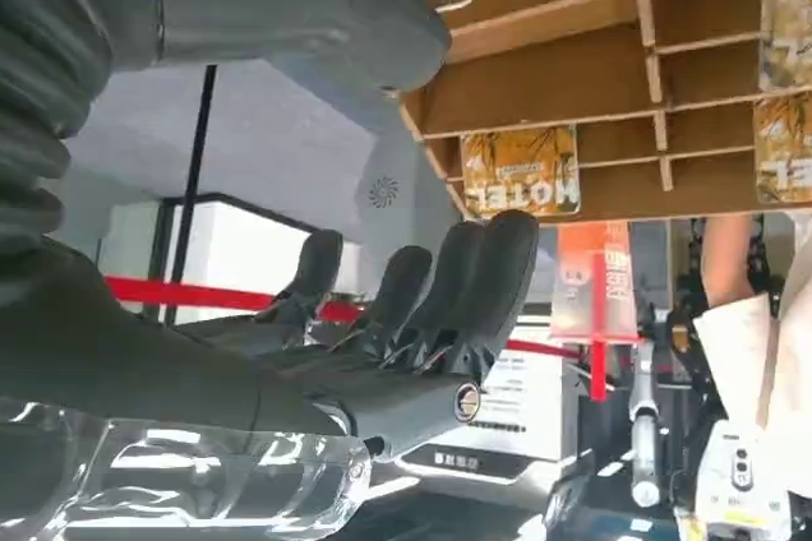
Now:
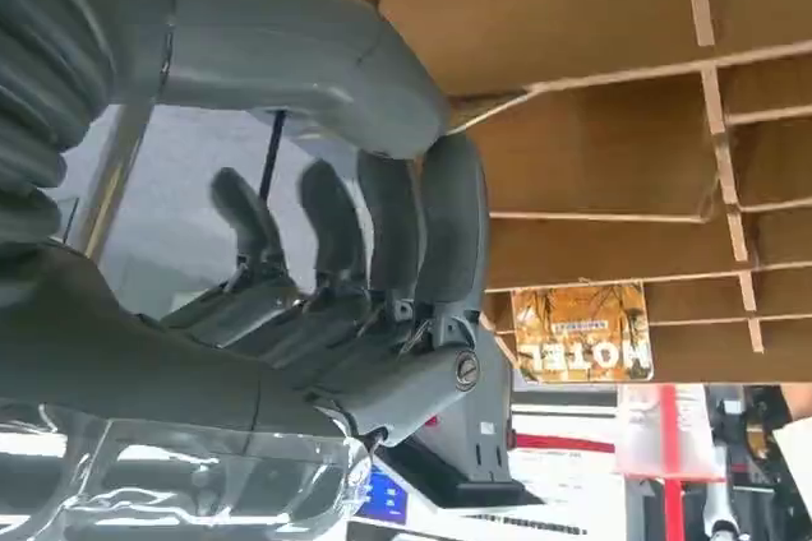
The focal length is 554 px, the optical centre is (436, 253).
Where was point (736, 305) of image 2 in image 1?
[650, 146]
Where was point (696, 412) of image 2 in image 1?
[622, 283]
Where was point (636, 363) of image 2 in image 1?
[566, 198]
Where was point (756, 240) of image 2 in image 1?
[670, 83]
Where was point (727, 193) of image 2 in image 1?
[645, 36]
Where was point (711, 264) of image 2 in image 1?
[631, 105]
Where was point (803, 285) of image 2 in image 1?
[706, 127]
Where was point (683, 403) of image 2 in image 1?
[612, 274]
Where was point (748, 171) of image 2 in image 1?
[665, 17]
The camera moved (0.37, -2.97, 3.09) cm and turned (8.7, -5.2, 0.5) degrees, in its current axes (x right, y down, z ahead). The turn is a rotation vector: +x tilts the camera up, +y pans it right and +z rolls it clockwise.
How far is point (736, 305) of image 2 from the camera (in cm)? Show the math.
Same point in image 1: (650, 146)
Lens distortion: small
With the camera's turn undone = (650, 146) rotated by (-8.7, 5.2, -0.5) degrees = (705, 227)
Shift in y = 227 - 305 = -78 px
Pixels from centre = 227 - 253 = -26 px
Depth = (focal length * move down - pixels from centre * move ahead) / shift = (554 * (-2.97) - (-26) * 3.09) / (-78) = (-1645.38 - (-80.34)) / (-78) = -1565.04 / (-78) = 20.1 cm
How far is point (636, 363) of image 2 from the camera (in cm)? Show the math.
Same point in image 1: (566, 198)
Lens distortion: small
With the camera's turn undone = (566, 198) rotated by (-8.7, 5.2, -0.5) degrees = (620, 281)
Shift in y = 281 - 363 = -82 px
Pixels from centre = 281 - 253 = 28 px
Depth = (focal length * move down - pixels from centre * move ahead) / shift = (554 * (-2.97) - 28 * 3.09) / (-82) = (-1645.38 - 86.52) / (-82) = -1731.9 / (-82) = 21.1 cm
